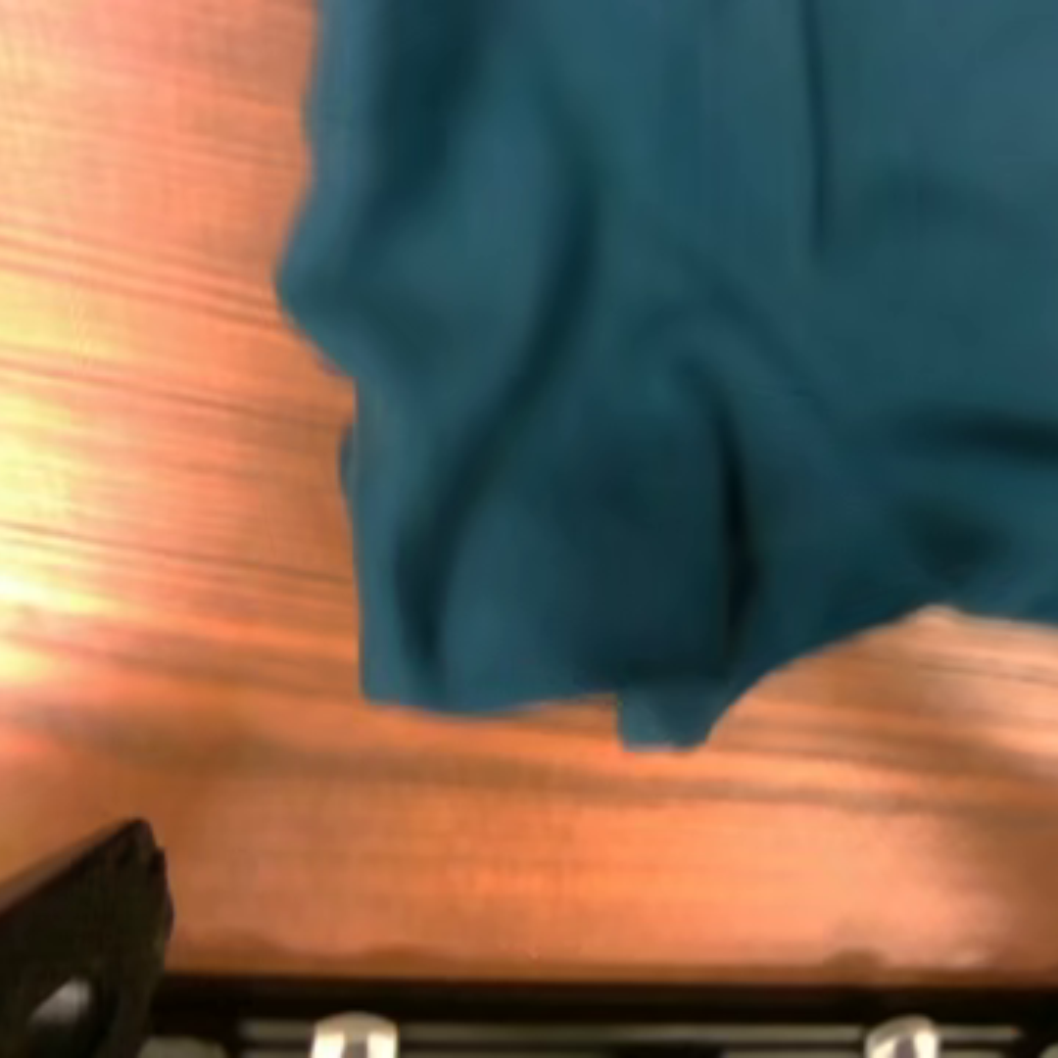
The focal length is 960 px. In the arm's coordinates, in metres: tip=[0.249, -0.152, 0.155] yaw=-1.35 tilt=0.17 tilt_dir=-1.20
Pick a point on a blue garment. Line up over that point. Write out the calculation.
Blue garment: pixel (853, 310)
Where the gripper would land: (528, 409)
Error right in the image ≈ 0.087 m
Error up in the image ≈ 0.019 m
Image right, in the arm's axes = (cos(yaw), sin(yaw)) = (cos(-1.35), sin(-1.35)) = (0.219, -0.976)
Image up, in the arm's axes = (-sin(yaw), cos(yaw)) = (0.976, 0.219)
Move = error right · image right + error up · image up = 0.087 · (0.219, -0.976) + 0.019 · (0.976, 0.219) = (0.038, -0.081) m
Target = tip + move = (0.249, -0.152) + (0.038, -0.081) = (0.287, -0.233) m
Length of the move = √(0.038² + (-0.081)²) = 0.089 m
Lined up already (within 0.02 m)? 0.089 ≥ 0.02, so no
